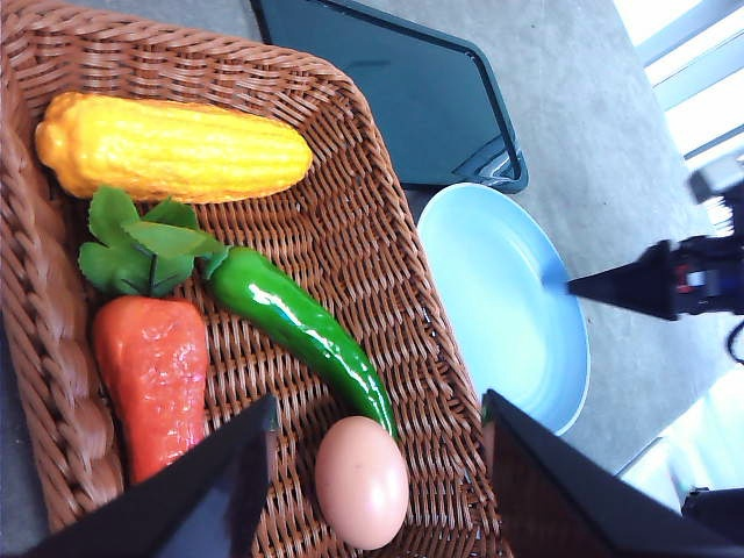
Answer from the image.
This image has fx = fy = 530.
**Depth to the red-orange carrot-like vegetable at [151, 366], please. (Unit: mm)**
203 mm.

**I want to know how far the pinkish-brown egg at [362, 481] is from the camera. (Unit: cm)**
23.8 cm.

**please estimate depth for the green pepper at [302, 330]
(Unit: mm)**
259 mm.

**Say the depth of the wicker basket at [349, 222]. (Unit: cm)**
31.2 cm.

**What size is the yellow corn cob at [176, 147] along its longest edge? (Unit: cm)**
13.2 cm.

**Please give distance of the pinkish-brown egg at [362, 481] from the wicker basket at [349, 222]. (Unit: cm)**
14.5 cm.

